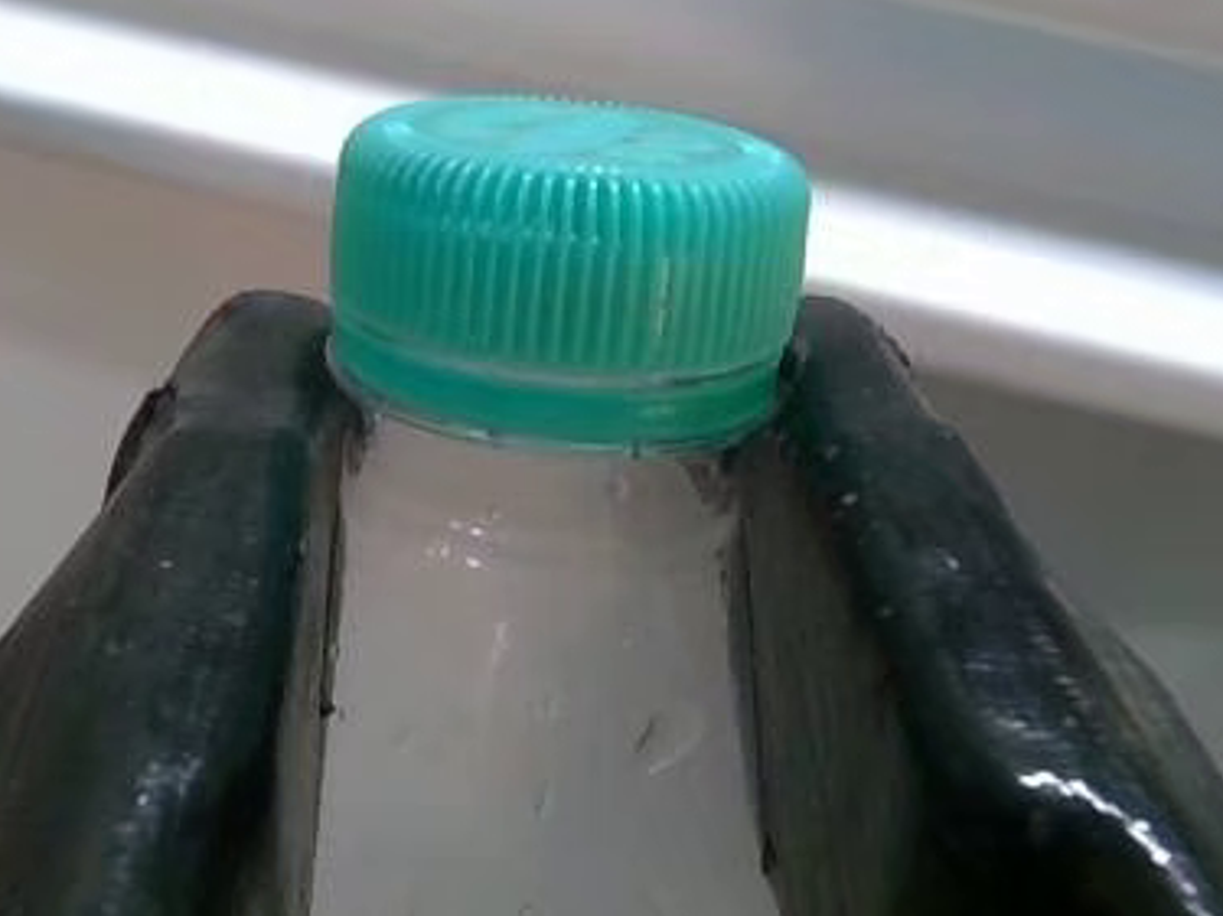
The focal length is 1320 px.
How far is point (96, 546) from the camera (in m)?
0.066
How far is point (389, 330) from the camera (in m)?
0.080
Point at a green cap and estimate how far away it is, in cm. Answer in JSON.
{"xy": [569, 275], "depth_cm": 7.4}
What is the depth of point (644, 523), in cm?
8.3
